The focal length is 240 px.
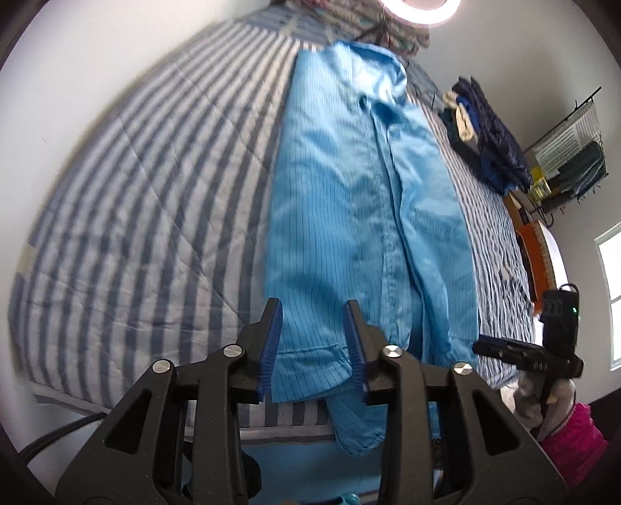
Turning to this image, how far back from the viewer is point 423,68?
123.2 centimetres

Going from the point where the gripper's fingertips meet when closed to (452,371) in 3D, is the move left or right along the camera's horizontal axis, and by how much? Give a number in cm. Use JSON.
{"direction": "right", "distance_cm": 5.0}

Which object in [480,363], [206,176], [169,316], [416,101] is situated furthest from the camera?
[416,101]

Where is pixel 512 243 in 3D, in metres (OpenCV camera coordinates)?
(0.548, -0.010, 0.475)

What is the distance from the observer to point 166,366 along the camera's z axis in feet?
0.214

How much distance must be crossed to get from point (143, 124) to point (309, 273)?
0.230 meters

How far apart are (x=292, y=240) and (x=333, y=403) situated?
0.133 meters

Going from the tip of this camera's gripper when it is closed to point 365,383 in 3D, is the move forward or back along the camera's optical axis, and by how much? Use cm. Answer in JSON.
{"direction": "back", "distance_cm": 6.2}

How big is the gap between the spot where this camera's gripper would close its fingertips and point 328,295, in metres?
0.055

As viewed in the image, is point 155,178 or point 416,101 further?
point 416,101

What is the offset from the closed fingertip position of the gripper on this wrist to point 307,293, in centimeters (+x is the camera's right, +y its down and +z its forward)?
(-0.1, -0.1, 4.6)

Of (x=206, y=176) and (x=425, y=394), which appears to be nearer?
(x=425, y=394)

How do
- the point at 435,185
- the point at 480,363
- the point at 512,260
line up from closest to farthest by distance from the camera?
the point at 480,363
the point at 435,185
the point at 512,260

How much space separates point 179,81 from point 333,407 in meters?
0.395

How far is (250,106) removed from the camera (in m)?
0.253

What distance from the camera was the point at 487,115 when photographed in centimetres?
41.6

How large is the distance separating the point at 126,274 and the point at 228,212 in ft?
0.324

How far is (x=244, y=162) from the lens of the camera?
0.219m

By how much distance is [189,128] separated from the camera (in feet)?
0.676

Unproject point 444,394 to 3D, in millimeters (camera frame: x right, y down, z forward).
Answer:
(47, 51, 62)

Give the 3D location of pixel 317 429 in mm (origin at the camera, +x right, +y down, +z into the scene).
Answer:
(6, 143, 148)

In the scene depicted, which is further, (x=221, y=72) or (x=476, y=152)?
(x=476, y=152)

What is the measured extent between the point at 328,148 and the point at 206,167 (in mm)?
142

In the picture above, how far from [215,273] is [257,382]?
0.388 feet

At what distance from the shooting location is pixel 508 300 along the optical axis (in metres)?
0.356

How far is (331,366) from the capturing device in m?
0.156

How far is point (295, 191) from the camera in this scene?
20.4cm
